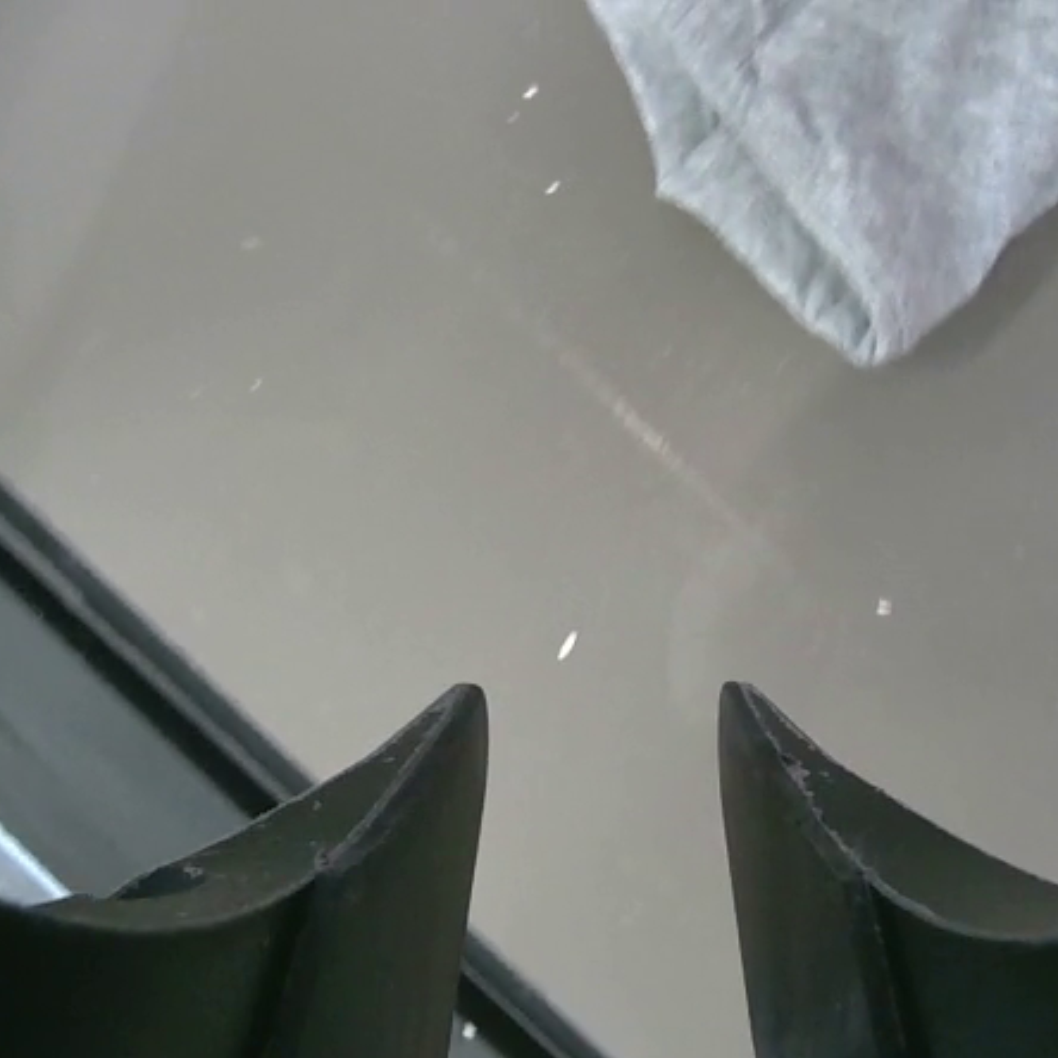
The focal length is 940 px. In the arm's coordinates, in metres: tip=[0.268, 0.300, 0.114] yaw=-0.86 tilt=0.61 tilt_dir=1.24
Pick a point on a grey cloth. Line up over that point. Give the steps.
Grey cloth: pixel (866, 141)
Spot straight below the gripper: (735, 527)
Gap right in the image ~ 0.024 m
Gap up in the image ~ 0.090 m
Image right, in the arm's axes = (cos(yaw), sin(yaw)) = (cos(-0.86), sin(-0.86)) = (0.652, -0.758)
Image up, in the arm's axes = (-sin(yaw), cos(yaw)) = (0.758, 0.652)
Move = gap right * image right + gap up * image up = 0.024 * (0.652, -0.758) + 0.090 * (0.758, 0.652) = (0.084, 0.040) m
New position = tip + move = (0.268, 0.300) + (0.084, 0.040) = (0.352, 0.340) m
Length of the move = sqrt(0.084**2 + 0.040**2) = 0.093 m
Already lined up (within 0.02 m)? 0.093 >= 0.02, so no
